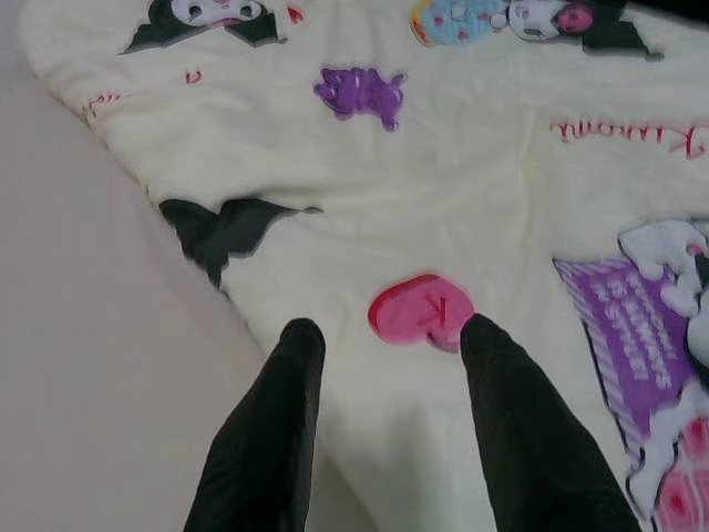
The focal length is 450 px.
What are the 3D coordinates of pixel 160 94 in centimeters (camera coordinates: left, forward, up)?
(21.2, 48.0, 18.6)

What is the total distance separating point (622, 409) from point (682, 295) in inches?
4.08

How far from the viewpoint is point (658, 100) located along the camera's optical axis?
440 millimetres

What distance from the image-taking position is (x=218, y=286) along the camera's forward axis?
365 mm

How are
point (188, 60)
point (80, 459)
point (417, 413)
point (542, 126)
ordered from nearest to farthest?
point (417, 413)
point (80, 459)
point (542, 126)
point (188, 60)

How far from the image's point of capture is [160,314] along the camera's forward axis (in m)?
0.388

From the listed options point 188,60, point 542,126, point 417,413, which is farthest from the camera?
point 188,60

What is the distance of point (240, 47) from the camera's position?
530 millimetres

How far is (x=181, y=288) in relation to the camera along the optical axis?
0.401m

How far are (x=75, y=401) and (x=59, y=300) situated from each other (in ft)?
0.348

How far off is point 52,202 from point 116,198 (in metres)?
0.074

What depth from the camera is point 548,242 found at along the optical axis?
34.2 centimetres

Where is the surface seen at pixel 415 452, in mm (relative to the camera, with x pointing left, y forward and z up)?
(-34, 261, -109)

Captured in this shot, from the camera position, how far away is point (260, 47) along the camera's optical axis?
0.530 metres

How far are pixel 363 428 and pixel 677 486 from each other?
17.4 centimetres

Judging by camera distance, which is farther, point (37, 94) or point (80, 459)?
point (37, 94)

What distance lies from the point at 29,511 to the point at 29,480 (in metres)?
0.021

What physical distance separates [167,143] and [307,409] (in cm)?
41.7

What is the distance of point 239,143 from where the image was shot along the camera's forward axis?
0.419 m

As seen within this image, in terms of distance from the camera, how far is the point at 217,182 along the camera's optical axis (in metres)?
0.392

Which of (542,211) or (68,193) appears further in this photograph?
(68,193)

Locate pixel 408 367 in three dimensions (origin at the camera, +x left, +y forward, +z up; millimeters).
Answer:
(-32, 285, -64)

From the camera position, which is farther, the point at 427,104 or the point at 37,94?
the point at 37,94
